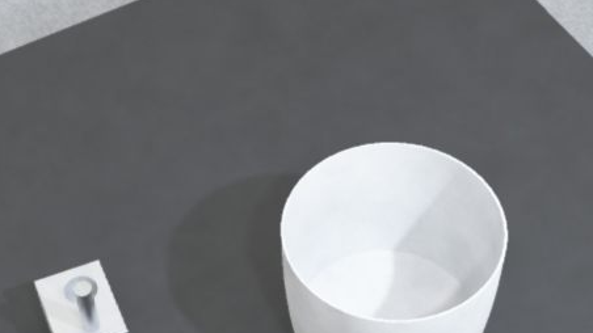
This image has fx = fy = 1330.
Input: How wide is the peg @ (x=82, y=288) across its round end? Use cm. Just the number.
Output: 1.4
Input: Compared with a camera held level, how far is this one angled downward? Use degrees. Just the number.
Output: 50
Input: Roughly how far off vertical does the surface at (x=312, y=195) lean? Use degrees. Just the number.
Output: 1
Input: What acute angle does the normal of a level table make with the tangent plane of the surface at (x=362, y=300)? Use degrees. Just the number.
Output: 90
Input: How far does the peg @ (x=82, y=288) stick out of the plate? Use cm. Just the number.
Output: 5.4
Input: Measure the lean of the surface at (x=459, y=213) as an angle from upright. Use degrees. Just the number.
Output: 3
